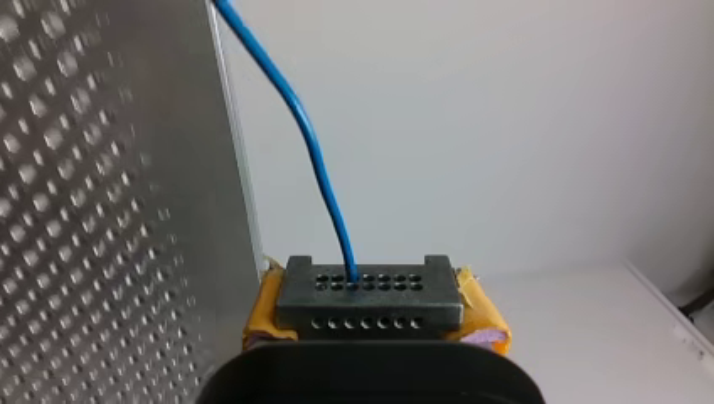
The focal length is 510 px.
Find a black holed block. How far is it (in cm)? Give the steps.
Pixel: (371, 292)
Edges: (278, 297), (458, 297)
Apparent span = 458 - 278 = 180 px
True span: about 4.2 cm
Distance from the camera = focal length * true span / apparent span = 510 * 4.2 / 180 = 11.9 cm
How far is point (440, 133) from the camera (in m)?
1.110
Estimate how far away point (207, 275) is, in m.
0.354
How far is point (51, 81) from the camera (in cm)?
25.7
